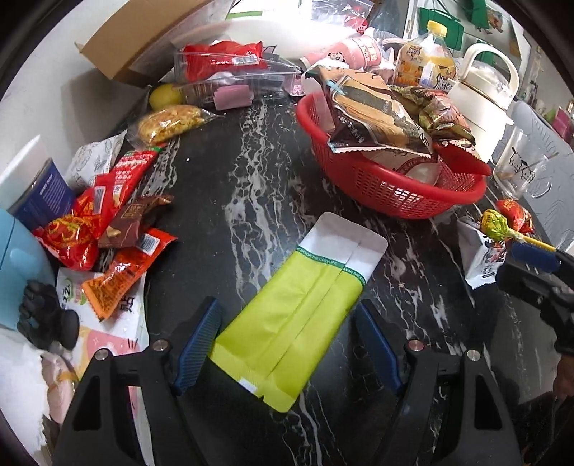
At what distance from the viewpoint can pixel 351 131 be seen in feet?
0.33

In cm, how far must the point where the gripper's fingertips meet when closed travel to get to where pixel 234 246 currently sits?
4.9

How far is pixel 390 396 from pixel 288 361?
0.07m

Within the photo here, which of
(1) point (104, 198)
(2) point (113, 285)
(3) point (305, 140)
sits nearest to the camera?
(2) point (113, 285)

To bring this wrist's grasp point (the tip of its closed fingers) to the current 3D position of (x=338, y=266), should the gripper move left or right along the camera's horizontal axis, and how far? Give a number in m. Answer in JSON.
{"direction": "right", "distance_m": 0.032}

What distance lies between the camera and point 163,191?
17.4 cm

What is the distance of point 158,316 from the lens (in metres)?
0.11

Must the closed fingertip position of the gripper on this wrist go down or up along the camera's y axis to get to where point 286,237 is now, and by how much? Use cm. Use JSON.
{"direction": "up", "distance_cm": 3.8}

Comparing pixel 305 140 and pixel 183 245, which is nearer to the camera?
pixel 183 245

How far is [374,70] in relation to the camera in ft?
1.21

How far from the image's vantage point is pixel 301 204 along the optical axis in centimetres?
16.9

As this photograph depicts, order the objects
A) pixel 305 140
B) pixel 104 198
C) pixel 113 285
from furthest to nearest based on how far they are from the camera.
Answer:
pixel 305 140, pixel 104 198, pixel 113 285

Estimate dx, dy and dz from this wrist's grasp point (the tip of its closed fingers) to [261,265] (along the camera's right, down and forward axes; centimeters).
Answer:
(-1.5, -2.1, 0.7)

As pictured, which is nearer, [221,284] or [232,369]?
[232,369]

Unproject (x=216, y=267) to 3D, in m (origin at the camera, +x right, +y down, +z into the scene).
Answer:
(-0.044, 0.016, 0.135)

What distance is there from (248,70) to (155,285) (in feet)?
1.08

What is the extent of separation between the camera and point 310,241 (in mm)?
140

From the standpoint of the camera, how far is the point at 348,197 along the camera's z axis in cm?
17.6

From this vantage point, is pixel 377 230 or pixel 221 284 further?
pixel 377 230

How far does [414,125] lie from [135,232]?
19.1cm

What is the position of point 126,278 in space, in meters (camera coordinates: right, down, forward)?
(-0.101, 0.023, 0.112)

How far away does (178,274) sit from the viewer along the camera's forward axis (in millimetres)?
130

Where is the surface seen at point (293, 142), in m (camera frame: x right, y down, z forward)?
(0.008, -0.108, 0.220)

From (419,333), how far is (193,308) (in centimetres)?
14.1

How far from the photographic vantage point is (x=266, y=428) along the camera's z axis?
3.26 inches

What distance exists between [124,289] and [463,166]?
261 millimetres

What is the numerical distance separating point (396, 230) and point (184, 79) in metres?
0.35
